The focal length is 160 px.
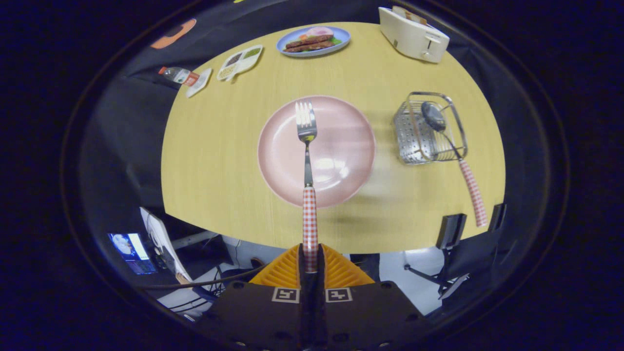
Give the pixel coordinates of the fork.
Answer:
(306, 139)

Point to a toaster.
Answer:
(414, 33)

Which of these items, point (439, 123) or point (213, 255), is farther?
point (213, 255)

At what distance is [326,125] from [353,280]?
0.258 meters

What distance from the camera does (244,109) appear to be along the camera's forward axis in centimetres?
31.0

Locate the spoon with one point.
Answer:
[451, 146]

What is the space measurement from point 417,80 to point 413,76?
13 millimetres

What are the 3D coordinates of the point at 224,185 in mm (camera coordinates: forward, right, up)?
(327, -217, -20)

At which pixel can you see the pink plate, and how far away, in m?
(336, 146), 0.260 m

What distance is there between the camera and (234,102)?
318 millimetres

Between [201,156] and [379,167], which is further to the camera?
[201,156]

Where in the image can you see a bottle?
[176,75]

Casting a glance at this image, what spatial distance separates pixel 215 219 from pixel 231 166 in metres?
0.176

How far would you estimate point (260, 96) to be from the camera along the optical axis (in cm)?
30.0

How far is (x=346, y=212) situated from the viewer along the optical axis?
0.265m

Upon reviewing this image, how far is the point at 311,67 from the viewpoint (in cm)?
27.1

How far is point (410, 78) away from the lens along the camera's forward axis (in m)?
0.221

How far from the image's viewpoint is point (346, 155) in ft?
0.842

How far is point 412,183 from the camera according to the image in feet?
0.773

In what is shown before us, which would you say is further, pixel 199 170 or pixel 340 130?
pixel 199 170

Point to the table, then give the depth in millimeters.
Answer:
(215, 161), 334 millimeters

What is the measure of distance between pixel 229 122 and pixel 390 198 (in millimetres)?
400

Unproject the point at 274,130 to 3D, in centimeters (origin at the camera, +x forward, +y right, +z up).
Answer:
(27.4, -7.8, 10.2)
